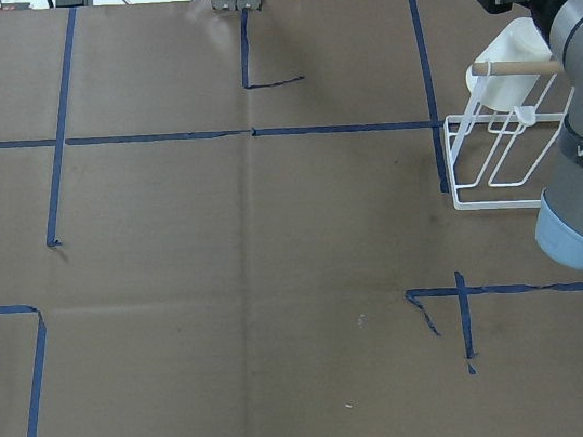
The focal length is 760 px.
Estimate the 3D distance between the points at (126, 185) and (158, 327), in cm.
20.4
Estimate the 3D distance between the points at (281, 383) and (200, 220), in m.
0.236
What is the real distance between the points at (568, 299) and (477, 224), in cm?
13.5
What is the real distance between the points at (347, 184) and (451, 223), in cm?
13.5
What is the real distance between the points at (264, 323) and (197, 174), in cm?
22.3
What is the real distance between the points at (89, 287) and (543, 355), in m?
0.526
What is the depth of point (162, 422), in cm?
83.1
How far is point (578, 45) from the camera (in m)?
0.563
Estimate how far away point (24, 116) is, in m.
1.016
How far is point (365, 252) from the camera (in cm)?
90.4
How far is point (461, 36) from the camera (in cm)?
102.9
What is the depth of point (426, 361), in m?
0.843
